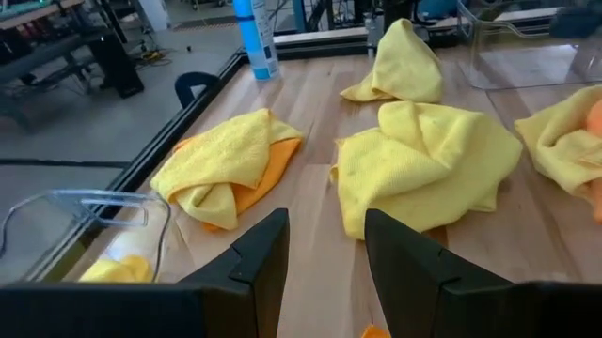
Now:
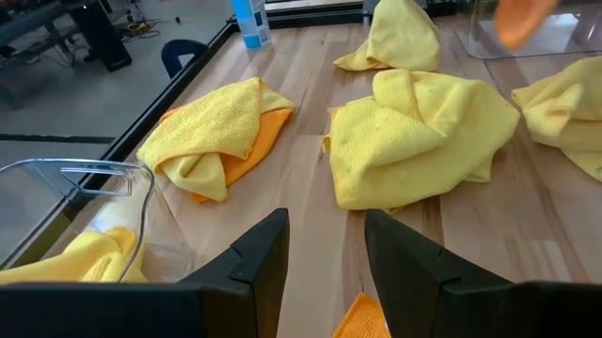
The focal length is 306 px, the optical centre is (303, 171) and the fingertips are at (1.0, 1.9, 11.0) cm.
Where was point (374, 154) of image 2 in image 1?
[380, 185]
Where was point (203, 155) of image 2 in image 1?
[215, 185]
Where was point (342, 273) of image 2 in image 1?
[351, 304]
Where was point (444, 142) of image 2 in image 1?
[449, 173]
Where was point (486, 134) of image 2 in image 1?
[490, 165]
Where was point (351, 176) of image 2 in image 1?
[358, 206]
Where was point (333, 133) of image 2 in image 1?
[340, 164]
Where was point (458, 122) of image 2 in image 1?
[462, 154]
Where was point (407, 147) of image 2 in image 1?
[413, 178]
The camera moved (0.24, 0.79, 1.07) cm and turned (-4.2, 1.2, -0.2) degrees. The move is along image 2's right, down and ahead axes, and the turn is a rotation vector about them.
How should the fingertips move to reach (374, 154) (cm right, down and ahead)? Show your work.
Same point in image 1: (380, 185)
Lens distortion: small, but the shift is too small to rely on once the turn is undone
Depth ≈ 27.2 cm
Right of the camera = (x − centre x) × depth / focal length = (374 − 303) × 27.2 / 306 = 6.3 cm
Down from the camera = (y − centre y) × depth / focal length = (154 − 171) × 27.2 / 306 = -1.5 cm
From the fingertips = (right, down, depth) − fingertips = (6.3, -1.5, 27.2) − (1.0, 1.9, 11.0) = (5.3, -3.4, 16.2) cm
Between the fingers? no
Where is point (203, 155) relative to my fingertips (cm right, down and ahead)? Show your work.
Same point in image 1: (215, 185)
Lens distortion: small
With the camera's turn undone = (215, 185) rotated by (4.2, -1.2, 0.2) degrees = (208, 162)
Shift in y = 162 − 155 = 7 px, too small to triangulate
Depth ≈ 34.3 cm
Right of the camera = (x − centre x) × depth / focal length = (203 − 303) × 34.3 / 306 = -11.2 cm
Down from the camera = (y − centre y) × depth / focal length = (155 − 171) × 34.3 / 306 = -1.8 cm
From the fingertips = (right, down, depth) − fingertips = (-11.2, -1.8, 34.3) − (1.0, 1.9, 11.0) = (-12.2, -3.7, 23.3) cm
Between the fingers? no
